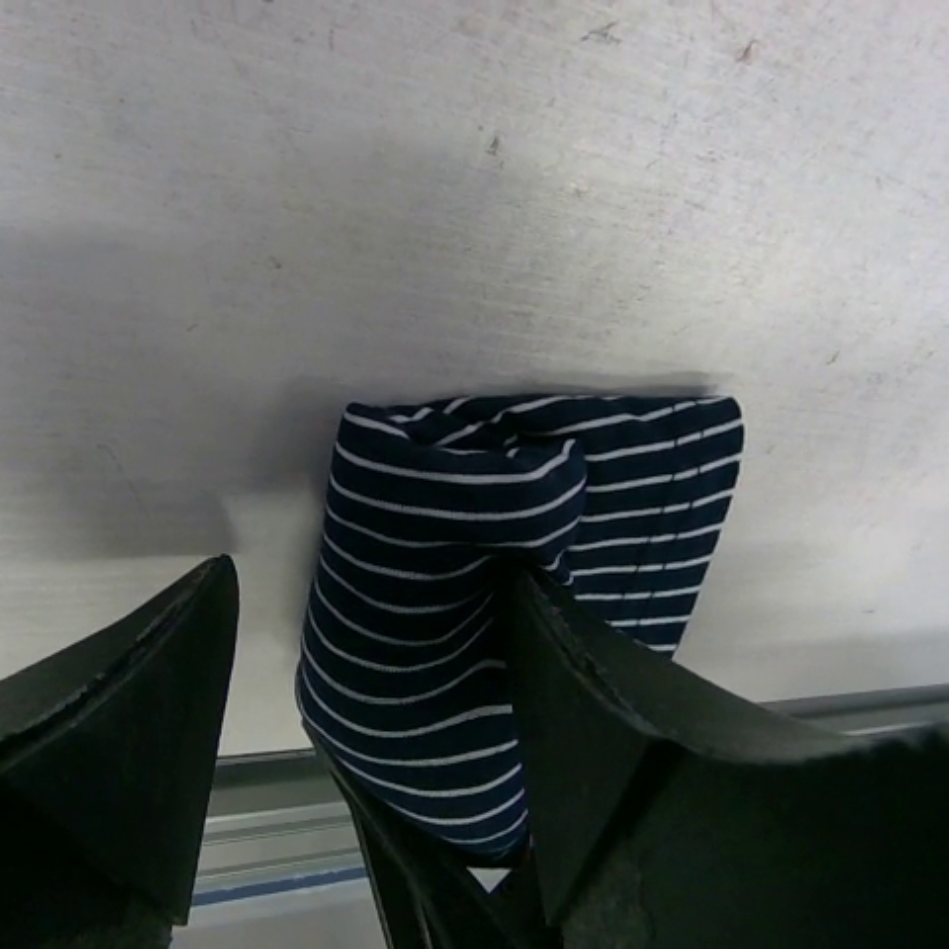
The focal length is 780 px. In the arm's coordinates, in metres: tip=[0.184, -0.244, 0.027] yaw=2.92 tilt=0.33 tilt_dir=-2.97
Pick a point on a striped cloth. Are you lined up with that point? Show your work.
Striped cloth: at (590, 489)
Going straight down, the gripper lands at: (373, 572)
Offset right in the picture ≈ 0.044 m
Offset up in the picture ≈ 0.009 m
Picture right, in the arm's axes = (cos(yaw), sin(yaw)) = (cos(2.92), sin(2.92)) = (-0.976, 0.220)
Picture up, in the arm's axes = (-sin(yaw), cos(yaw)) = (-0.220, -0.976)
Move = offset right × picture right + offset up × picture up = 0.044 × (-0.976, 0.220) + 0.009 × (-0.220, -0.976) = (-0.045, 0.001) m
Target = tip + move = (0.184, -0.244) + (-0.045, 0.001) = (0.139, -0.243) m
Distance to move = √((-0.045)² + 0.001²) = 0.045 m
Lined up (within 0.02 m)? 0.045 ≥ 0.02, so no
